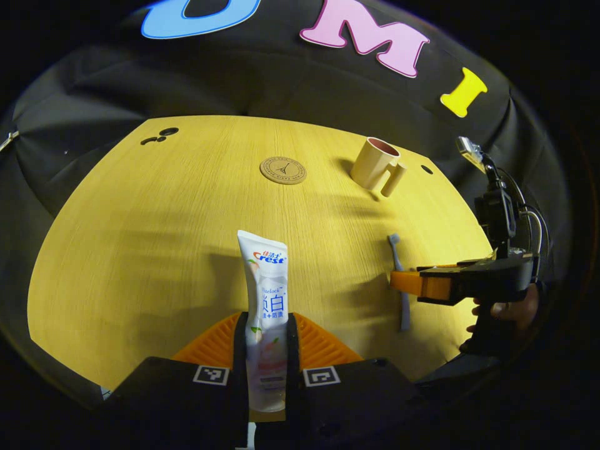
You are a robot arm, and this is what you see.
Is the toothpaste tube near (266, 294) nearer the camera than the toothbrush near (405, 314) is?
yes

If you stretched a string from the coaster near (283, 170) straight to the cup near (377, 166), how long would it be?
That's roughly 18.8 cm.

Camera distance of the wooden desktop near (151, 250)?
Its depth is about 19.4 cm.

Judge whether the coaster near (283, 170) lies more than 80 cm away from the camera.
no

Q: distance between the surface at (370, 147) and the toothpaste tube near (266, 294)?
Looks like 35.9 cm.

